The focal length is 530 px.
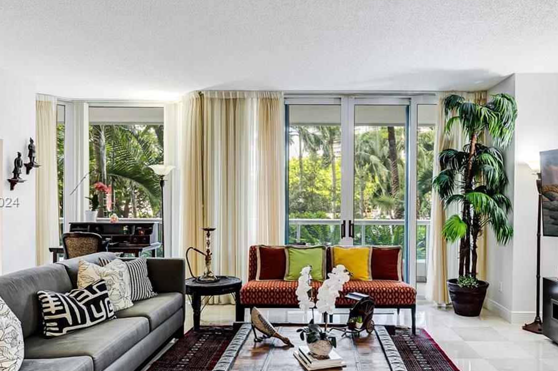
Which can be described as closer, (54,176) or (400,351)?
(400,351)

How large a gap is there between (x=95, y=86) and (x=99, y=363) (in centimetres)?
406

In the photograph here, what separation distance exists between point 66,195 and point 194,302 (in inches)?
118

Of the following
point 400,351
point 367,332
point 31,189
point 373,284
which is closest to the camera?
point 367,332

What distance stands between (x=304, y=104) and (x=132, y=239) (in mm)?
2619

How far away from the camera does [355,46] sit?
14.8 feet

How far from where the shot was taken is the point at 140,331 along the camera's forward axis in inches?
148

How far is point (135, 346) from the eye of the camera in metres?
3.66

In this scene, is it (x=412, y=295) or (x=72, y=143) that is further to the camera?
(x=72, y=143)

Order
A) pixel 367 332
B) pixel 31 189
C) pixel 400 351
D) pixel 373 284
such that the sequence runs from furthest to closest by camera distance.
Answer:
pixel 31 189, pixel 373 284, pixel 400 351, pixel 367 332

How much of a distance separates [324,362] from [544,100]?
3967mm

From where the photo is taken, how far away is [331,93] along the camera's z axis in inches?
256

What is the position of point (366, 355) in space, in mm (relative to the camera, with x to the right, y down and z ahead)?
(519, 1005, 3038)

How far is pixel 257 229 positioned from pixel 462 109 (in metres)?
2.76

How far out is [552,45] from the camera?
4338 millimetres

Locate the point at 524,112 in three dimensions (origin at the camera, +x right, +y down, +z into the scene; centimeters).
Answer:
(254, -76, 528)

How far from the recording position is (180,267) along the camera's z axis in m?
4.85

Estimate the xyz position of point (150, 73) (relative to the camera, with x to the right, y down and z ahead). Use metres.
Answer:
(-1.32, -1.16, 5.62)

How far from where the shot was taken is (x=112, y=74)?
569cm

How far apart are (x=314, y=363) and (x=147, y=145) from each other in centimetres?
502

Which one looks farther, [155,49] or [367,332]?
[155,49]

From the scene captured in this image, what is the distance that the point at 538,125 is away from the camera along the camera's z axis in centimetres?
527

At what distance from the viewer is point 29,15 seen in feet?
13.0
